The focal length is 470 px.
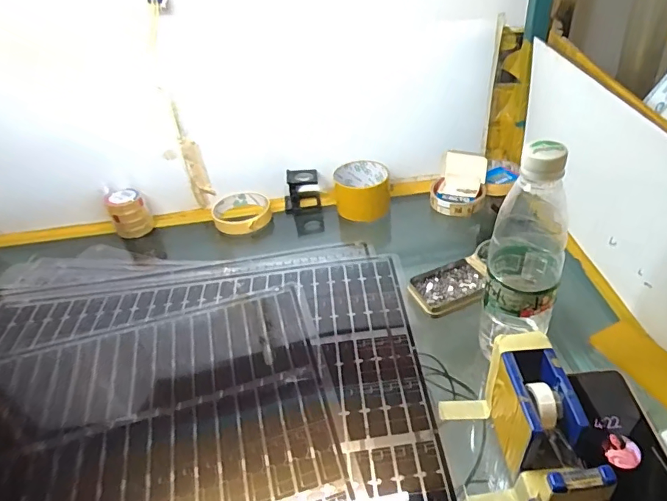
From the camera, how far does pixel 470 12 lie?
0.91 metres

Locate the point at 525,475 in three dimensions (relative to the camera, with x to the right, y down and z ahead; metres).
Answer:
(0.147, 0.173, 0.331)

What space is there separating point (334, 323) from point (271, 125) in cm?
40.1

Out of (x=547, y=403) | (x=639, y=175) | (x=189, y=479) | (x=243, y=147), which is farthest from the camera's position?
(x=243, y=147)

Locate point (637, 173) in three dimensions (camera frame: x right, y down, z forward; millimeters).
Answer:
(315, -80, 454)

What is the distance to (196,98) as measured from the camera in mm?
681

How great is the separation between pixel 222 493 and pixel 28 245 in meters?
0.58

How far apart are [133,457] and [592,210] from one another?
0.56 meters

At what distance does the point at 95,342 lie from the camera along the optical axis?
21.80 inches

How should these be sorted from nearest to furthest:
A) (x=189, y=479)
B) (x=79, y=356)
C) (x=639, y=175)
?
(x=189, y=479) < (x=639, y=175) < (x=79, y=356)

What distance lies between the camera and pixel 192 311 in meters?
0.57

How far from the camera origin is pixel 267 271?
61.4cm

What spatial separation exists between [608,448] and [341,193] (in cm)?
47.4

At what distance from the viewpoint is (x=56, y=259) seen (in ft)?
2.31

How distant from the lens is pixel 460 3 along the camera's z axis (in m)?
0.91

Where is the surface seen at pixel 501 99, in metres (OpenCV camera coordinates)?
(0.266, -0.235, 0.722)

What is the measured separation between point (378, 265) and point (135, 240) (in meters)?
0.36

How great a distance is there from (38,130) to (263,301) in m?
0.45

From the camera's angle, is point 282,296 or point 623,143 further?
point 282,296

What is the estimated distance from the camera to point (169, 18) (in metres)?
0.75

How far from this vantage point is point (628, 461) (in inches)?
13.54

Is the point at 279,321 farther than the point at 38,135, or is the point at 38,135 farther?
the point at 38,135

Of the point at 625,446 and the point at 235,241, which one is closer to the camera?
the point at 625,446
